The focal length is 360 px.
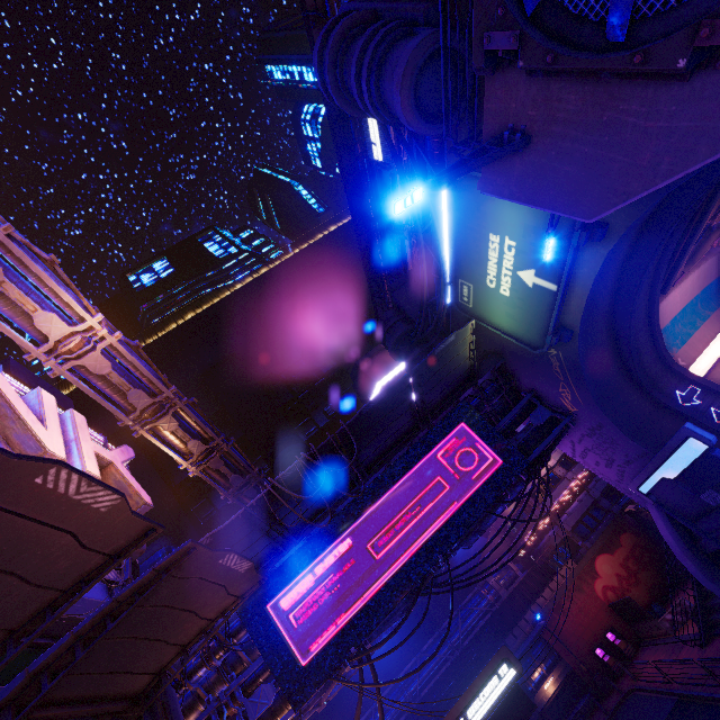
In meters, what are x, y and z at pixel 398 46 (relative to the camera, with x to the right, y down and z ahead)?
(1.21, -9.76, 11.22)

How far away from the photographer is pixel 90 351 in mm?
15391

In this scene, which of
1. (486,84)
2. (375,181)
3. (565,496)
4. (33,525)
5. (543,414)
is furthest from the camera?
(375,181)

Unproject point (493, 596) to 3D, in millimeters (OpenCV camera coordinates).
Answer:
(11728, 20834, 31672)

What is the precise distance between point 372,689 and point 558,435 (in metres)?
37.7

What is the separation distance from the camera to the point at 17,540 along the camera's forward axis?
5242 millimetres

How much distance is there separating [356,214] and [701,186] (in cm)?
3997

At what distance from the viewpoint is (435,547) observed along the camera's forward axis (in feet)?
52.2

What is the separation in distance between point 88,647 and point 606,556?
39860 millimetres

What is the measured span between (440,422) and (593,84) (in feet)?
48.5

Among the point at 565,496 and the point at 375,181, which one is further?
the point at 375,181

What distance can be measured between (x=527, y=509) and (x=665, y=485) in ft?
75.1

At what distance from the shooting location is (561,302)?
1444 centimetres

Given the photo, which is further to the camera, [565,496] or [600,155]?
[565,496]

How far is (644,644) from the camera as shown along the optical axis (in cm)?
2741

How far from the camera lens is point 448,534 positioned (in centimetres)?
1612

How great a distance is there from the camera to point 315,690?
13.8 meters

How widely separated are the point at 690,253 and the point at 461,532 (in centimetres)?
1678

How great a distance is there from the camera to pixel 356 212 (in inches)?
1853

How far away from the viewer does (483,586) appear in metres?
33.5

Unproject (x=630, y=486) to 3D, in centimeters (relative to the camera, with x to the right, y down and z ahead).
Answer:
(1157, 541, 1539)

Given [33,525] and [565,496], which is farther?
[565,496]

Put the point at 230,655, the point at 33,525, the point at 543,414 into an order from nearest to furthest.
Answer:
the point at 33,525 → the point at 230,655 → the point at 543,414
